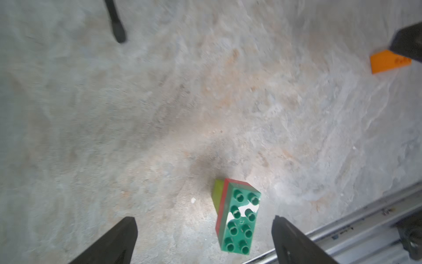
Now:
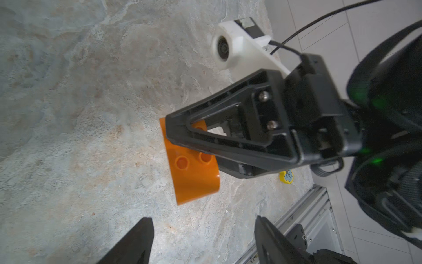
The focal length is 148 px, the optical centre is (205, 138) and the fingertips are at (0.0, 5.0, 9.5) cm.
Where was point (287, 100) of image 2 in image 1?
out of view
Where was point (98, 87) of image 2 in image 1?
[214, 12]
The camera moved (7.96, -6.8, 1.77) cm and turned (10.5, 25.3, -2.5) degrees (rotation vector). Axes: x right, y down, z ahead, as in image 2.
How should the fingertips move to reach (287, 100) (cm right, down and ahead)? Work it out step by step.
Same point in image 1: out of view, so can't triangulate
Depth ≈ 10.6 cm
Right of the camera = (x - centre x) · depth / focal length = (287 - 205) · 10.6 / 148 = 5.9 cm
Down from the camera = (y - centre y) · depth / focal length = (100 - 138) · 10.6 / 148 = -2.7 cm
Offset = (right, down, depth) - fingertips = (5.9, -2.7, 10.6) - (0.0, 5.0, 9.5) = (5.9, -7.7, 1.1) cm
Would the fingertips close on that exact spot? no
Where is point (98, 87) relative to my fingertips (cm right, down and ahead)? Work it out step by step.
Same point in image 1: (214, 12)
Lens distortion: small
Without the rotation = (214, 12) rotated by (-10.5, -25.3, 2.5) degrees = (154, 46)
Parallax in x = 154 - 98 = 56 px
Pixels from centre = 154 - 205 = -51 px
Depth = (focal length · move right - pixels from centre · move ahead) / parallax = (148 · 7.96 - (-51) · 1.77) / 56 = (1178.08 - (-90.27)) / 56 = 1268.35 / 56 = 22.6 cm
Right of the camera ≈ -16.3 cm
Down from the camera ≈ -7.5 cm
Offset = (right, down, depth) - fingertips = (-16.3, -7.5, 22.6) - (0.0, 5.0, 9.5) = (-16.3, -12.5, 13.1) cm
Would the fingertips close on that exact spot? no
